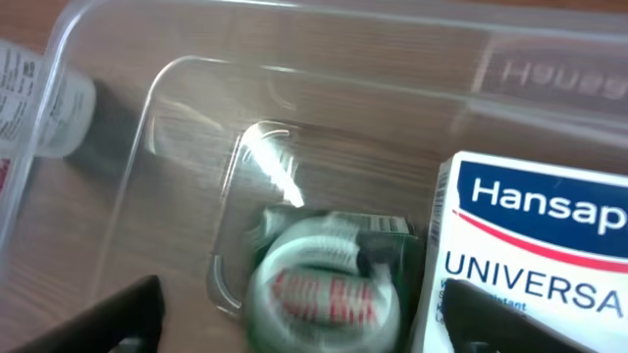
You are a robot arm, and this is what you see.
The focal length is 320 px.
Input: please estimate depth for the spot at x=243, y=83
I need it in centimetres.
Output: 19.3 centimetres
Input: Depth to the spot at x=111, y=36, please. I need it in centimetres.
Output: 22.9 centimetres
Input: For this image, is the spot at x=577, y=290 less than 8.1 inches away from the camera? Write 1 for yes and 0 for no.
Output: 1
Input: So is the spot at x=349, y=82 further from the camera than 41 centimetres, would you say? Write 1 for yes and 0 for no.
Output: 0
